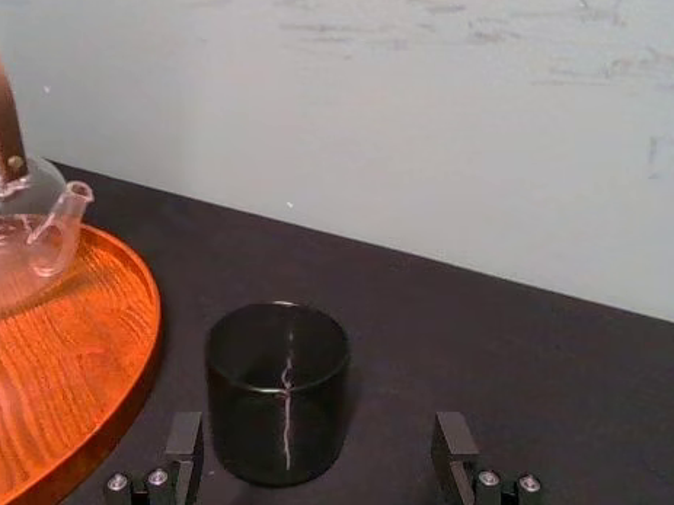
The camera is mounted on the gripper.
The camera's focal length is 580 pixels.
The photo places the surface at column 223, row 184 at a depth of five hundred twenty-six millimetres.
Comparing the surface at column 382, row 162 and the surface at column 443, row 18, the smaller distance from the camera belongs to the surface at column 443, row 18.
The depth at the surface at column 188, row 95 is five hundred two millimetres.
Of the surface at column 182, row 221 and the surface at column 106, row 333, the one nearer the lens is the surface at column 106, row 333.
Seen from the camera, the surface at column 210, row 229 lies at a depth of four hundred eighty millimetres.
